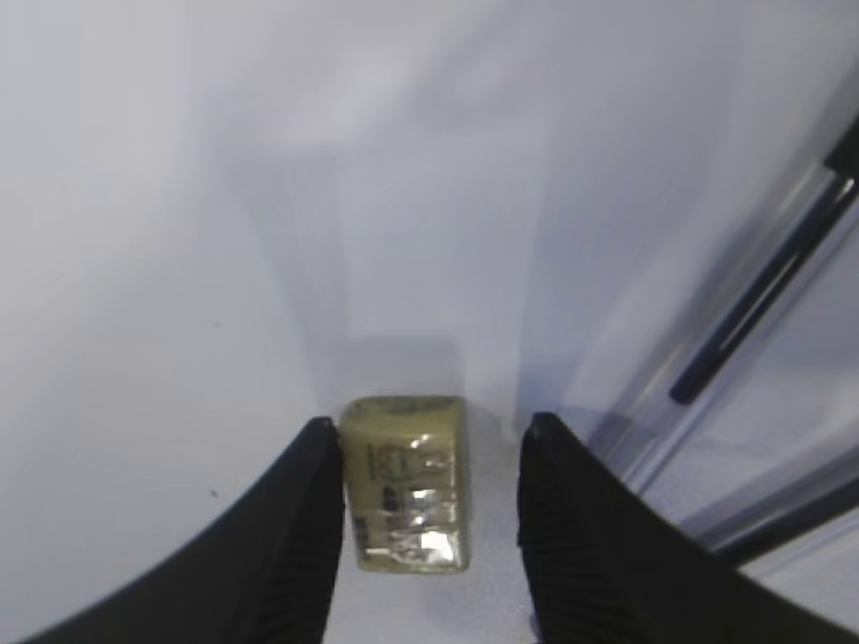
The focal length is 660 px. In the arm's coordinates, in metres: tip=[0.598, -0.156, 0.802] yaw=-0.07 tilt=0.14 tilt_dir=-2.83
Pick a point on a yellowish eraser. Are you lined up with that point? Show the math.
Yellowish eraser: pixel (404, 486)
Going straight down, the gripper lands at: (426, 434)
Gap right in the picture ≈ -0.004 m
Gap up in the picture ≈ -0.007 m
Picture right, in the arm's axes = (cos(yaw), sin(yaw)) = (cos(-0.07), sin(-0.07)) = (0.998, -0.070)
Picture up, in the arm's axes = (-sin(yaw), cos(yaw)) = (0.070, 0.998)
Move = gap right × picture right + gap up × picture up = -0.004 × (0.998, -0.070) + (-0.007) × (0.070, 0.998) = (-0.004, -0.007) m
Target = tip + move = (0.598, -0.156) + (-0.004, -0.007) = (0.594, -0.163) m
Distance to move = √((-0.004)² + (-0.007)²) = 0.008 m
Lined up (within 0.02 m)? 0.008 < 0.02, so yes
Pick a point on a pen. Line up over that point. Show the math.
Pen: pixel (759, 303)
Going straight down, the gripper lands at: (426, 434)
Gap right in the picture ≈ 0.055 m
Gap up in the picture ≈ 0.027 m
Picture right, in the arm's axes = (cos(yaw), sin(yaw)) = (cos(-0.07), sin(-0.07)) = (0.998, -0.070)
Picture up, in the arm's axes = (-sin(yaw), cos(yaw)) = (0.070, 0.998)
Move = gap right × picture right + gap up × picture up = 0.055 × (0.998, -0.070) + 0.027 × (0.070, 0.998) = (0.057, 0.023) m
Target = tip + move = (0.598, -0.156) + (0.057, 0.023) = (0.655, -0.133) m
Distance to move = √(0.057² + 0.023²) = 0.061 m
Lined up to begin with (within 0.02 m)? 0.061 ≥ 0.02, so no
